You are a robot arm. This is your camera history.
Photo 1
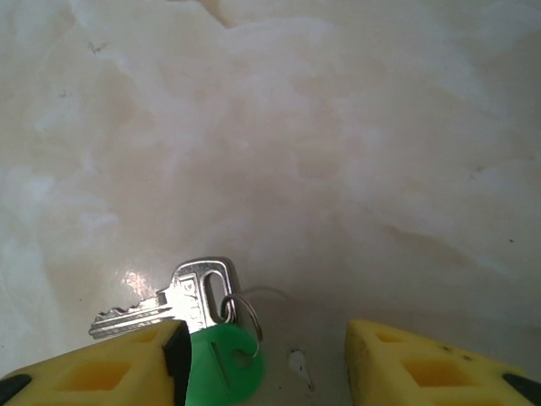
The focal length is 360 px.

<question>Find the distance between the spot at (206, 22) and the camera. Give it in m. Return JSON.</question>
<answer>{"result_m": 0.117}</answer>
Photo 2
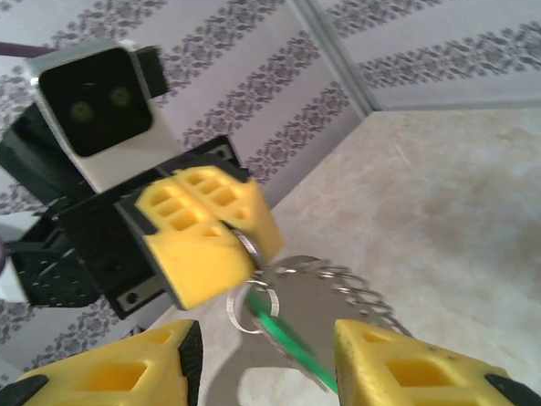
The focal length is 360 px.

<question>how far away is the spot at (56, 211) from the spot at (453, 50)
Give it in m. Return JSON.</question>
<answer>{"result_m": 0.612}</answer>
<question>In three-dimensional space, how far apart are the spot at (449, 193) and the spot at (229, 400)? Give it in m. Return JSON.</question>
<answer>{"result_m": 0.394}</answer>
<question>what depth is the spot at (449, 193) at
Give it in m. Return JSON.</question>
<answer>{"result_m": 0.482}</answer>
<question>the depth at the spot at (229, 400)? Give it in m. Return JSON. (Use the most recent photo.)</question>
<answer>{"result_m": 0.454}</answer>
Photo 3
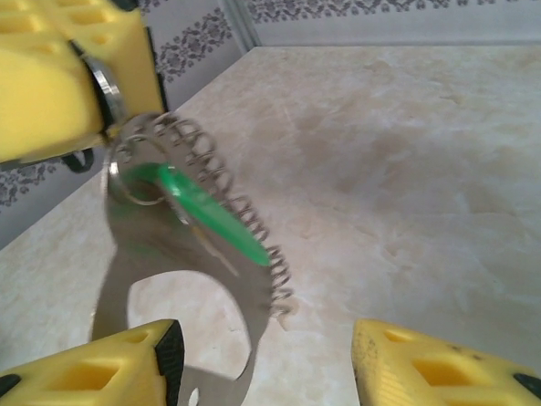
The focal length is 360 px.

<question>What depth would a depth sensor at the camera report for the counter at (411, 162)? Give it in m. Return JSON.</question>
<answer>{"result_m": 0.372}</answer>
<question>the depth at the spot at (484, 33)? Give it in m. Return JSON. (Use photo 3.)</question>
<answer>{"result_m": 0.488}</answer>
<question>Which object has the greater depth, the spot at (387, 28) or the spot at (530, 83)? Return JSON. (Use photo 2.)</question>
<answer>{"result": "spot at (387, 28)"}</answer>
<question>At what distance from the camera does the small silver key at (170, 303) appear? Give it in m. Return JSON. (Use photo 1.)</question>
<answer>{"result_m": 0.110}</answer>
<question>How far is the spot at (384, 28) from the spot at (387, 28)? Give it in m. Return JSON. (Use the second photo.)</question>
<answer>{"result_m": 0.007}</answer>
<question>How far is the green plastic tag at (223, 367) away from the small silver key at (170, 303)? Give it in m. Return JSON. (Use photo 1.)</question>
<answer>{"result_m": 0.025}</answer>
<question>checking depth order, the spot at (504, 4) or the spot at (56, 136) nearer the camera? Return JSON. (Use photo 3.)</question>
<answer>{"result": "spot at (56, 136)"}</answer>
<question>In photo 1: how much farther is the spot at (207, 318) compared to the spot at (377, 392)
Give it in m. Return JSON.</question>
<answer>{"result_m": 0.038}</answer>
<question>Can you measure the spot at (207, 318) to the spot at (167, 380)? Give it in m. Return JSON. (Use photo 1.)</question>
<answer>{"result_m": 0.030}</answer>
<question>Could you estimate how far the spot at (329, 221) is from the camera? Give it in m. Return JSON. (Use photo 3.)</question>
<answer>{"result_m": 0.360}</answer>
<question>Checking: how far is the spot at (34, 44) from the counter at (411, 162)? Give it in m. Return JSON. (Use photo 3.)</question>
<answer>{"result_m": 0.352}</answer>
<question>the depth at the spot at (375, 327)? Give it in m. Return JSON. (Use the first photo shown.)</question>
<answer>{"result_m": 0.084}</answer>
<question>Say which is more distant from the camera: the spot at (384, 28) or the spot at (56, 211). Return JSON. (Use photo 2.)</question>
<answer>{"result": "spot at (384, 28)"}</answer>
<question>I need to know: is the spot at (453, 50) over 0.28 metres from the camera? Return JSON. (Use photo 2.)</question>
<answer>{"result": true}</answer>
